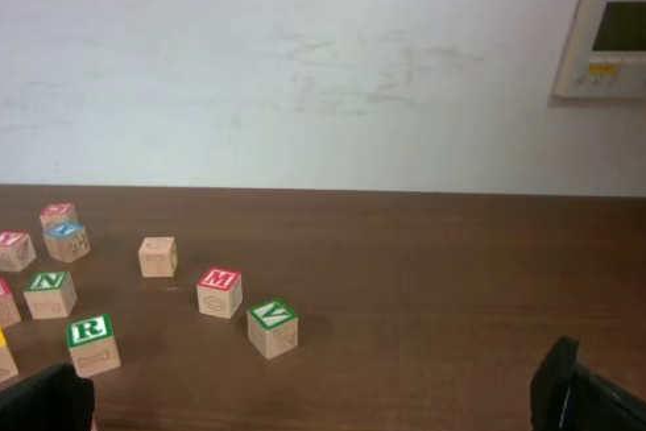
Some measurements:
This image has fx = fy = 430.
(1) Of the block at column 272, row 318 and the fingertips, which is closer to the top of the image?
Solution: The block at column 272, row 318.
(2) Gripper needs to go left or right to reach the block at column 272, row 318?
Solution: Left.
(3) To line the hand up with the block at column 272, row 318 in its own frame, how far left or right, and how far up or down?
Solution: 1.6 centimeters left, 12.6 centimeters down.
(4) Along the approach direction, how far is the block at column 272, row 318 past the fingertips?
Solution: 20.2 centimeters.
